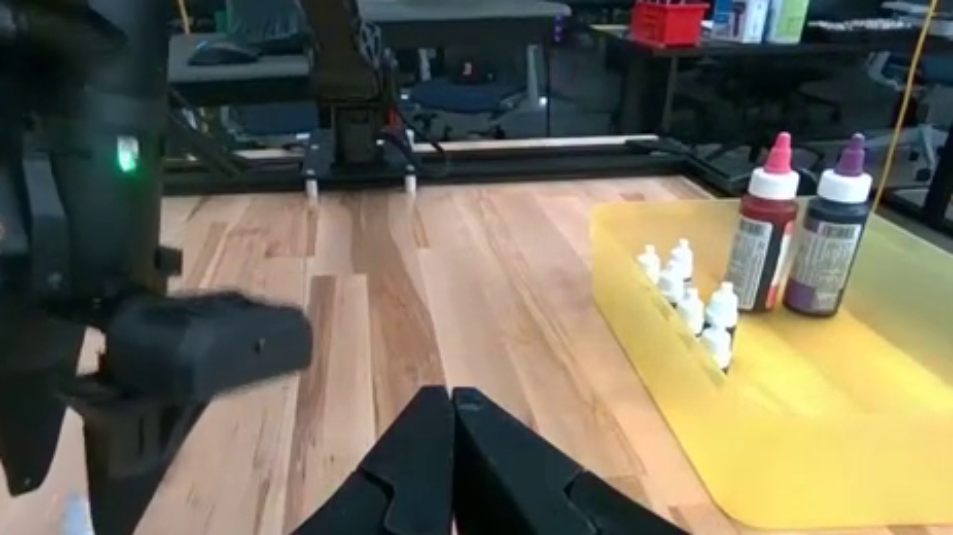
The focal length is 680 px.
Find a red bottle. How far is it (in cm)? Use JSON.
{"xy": [766, 212], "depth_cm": 43.8}
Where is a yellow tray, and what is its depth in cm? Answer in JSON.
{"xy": [863, 426], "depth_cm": 26.4}
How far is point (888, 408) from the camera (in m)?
0.362
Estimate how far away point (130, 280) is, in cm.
22.0
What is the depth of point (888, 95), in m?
2.999
